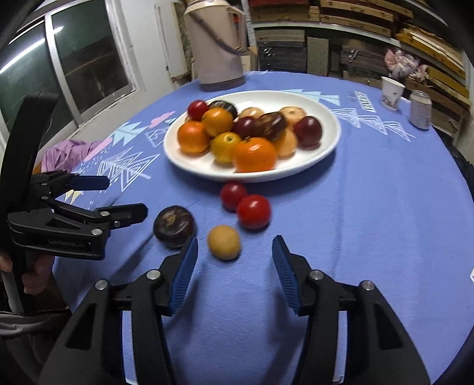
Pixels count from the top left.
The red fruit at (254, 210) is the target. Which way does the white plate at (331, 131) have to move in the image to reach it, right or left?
left
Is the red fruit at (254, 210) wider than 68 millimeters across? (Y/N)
N
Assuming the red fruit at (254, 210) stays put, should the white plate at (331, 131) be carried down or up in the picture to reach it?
down
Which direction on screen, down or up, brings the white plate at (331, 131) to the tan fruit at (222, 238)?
down
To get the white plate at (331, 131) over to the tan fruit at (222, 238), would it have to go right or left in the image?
left
